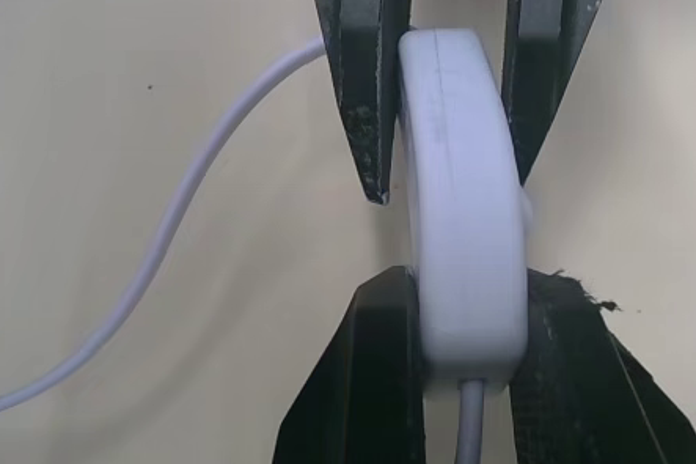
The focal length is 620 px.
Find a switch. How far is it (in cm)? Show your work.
Location: (456, 217)
Edges: (413, 209), (523, 201)
Size in pixels = √((523 - 413)² + (209 - 201)²) = 110 px
Real size ≈ 1.4 cm
Distance = focal length · real size / size in pixels = 620 · 1.4 / 110 = 7.9 cm
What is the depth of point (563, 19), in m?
0.095
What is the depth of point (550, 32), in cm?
9.4
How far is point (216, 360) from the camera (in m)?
0.172
